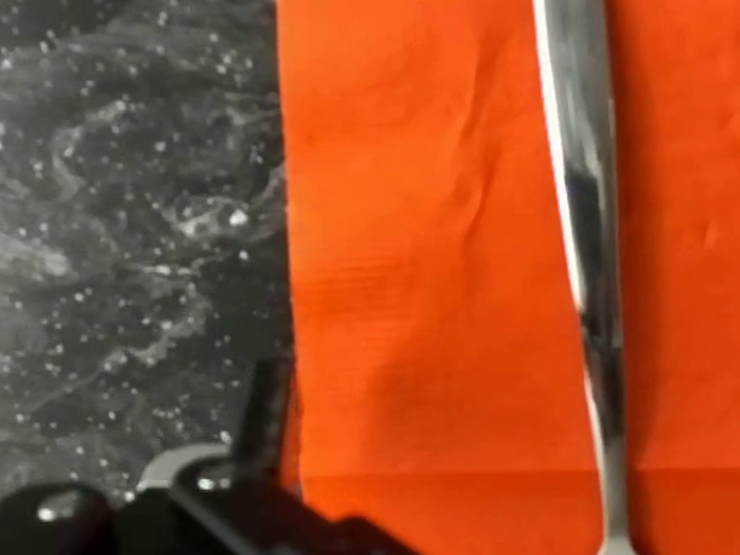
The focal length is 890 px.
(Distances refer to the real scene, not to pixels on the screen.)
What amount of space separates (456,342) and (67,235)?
3.14 inches

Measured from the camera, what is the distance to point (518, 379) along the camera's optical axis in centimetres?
17.2

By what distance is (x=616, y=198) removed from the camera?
163mm

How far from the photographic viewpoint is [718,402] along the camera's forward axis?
169 millimetres

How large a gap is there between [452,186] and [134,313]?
6.8 cm

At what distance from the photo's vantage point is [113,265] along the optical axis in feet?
0.58

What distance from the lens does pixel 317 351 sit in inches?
6.90

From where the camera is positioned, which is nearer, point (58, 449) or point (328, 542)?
point (328, 542)

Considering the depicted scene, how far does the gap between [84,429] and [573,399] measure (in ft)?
0.32

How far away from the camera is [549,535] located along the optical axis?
6.87 inches

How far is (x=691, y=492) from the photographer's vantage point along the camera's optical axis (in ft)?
0.56

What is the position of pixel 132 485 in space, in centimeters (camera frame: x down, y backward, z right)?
(4.3, -18.1, -4.9)

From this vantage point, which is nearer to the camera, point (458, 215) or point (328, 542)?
point (328, 542)

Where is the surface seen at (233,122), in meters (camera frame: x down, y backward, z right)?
(-0.030, -0.172, -0.026)

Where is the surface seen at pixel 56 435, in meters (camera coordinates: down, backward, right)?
(0.032, -0.181, -0.064)

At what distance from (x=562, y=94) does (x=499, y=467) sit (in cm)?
7.2

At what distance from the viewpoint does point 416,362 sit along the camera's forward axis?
17.4cm

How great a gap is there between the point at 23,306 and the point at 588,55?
11.9cm

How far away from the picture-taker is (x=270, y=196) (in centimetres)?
17.3

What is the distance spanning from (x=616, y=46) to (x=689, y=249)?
0.132 ft
